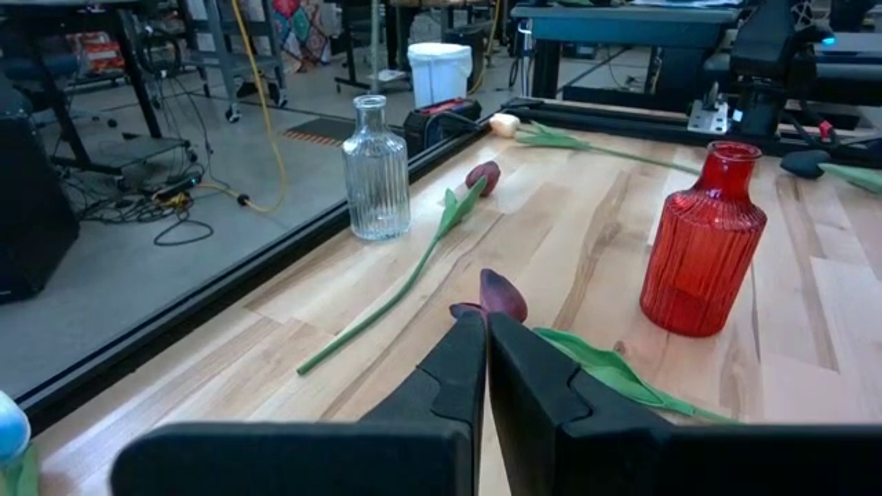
Hey, is the hand aimed at the maroon tulip seen at 488,171 to within about 2 centimetres? Return a boolean.
False
hmm, the red vase seen at 711,222... left of my hand or right?
Right.
Going 80 centimetres along the direction the fingers point: short of the maroon tulip seen at 488,171 still? Return a boolean.
False
